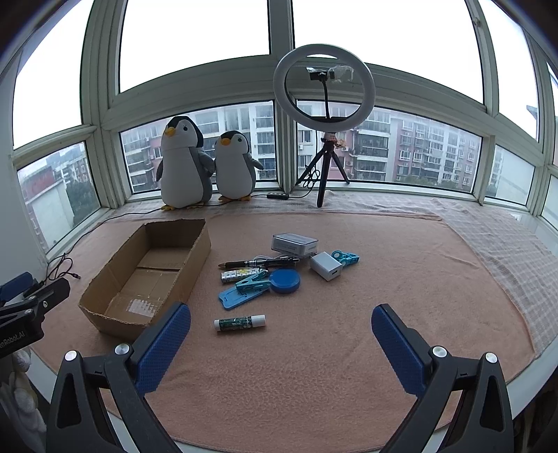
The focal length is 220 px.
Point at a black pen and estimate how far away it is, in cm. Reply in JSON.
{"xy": [283, 261], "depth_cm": 36.6}
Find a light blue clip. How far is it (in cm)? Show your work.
Pixel: (345, 258)
Edges: (331, 256), (357, 262)
Size in pixels = √((357 - 331)² + (262 - 256)²) = 27 px
Physical size ≈ 5.0 cm
Distance = focal length × physical size / size in pixels = 220 × 5.0 / 27 = 40.7 cm
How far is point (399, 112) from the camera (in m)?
0.58
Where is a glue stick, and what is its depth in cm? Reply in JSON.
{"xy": [258, 320], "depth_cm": 27.5}
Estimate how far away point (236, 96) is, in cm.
54.4
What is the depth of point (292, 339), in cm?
26.2
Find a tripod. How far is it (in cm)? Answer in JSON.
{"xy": [328, 150], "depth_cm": 57.6}
